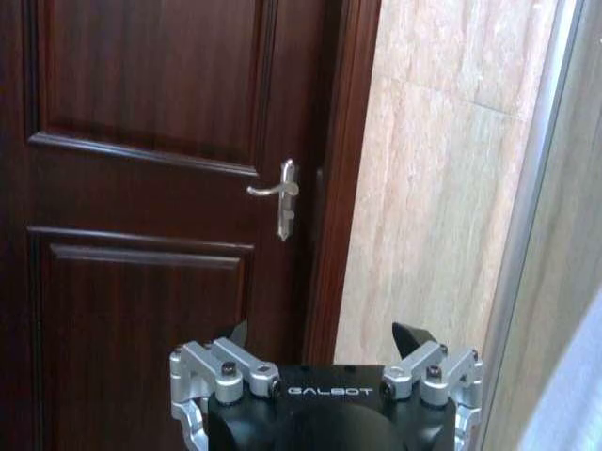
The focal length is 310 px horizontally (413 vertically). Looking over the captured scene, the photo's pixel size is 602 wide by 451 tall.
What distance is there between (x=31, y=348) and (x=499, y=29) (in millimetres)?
1235

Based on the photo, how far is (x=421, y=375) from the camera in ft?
0.465

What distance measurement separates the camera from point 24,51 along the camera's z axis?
582 millimetres

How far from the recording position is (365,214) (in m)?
0.748

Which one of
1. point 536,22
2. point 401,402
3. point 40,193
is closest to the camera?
point 401,402

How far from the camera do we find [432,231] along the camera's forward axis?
0.800 m

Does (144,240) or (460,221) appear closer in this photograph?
(144,240)

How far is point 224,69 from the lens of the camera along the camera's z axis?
0.676 meters

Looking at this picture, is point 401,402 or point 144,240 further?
point 144,240

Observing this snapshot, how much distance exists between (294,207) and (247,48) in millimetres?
296

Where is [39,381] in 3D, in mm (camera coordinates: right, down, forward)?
(-603, 258, 692)

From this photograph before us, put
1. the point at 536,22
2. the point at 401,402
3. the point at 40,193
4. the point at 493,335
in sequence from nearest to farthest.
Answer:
the point at 401,402, the point at 40,193, the point at 536,22, the point at 493,335

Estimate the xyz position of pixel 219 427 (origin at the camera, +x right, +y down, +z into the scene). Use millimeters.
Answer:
(-39, 67, 137)

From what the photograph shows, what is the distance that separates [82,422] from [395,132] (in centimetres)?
92.0

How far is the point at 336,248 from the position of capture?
28.12 inches

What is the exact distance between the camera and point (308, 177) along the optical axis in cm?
75.4

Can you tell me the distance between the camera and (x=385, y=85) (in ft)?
2.322

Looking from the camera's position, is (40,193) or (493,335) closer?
(40,193)

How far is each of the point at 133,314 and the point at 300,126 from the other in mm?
522

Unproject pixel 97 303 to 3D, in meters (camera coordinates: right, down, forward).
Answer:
(-0.477, 0.128, 0.697)

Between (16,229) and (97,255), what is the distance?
0.150m

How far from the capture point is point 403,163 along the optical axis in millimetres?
749
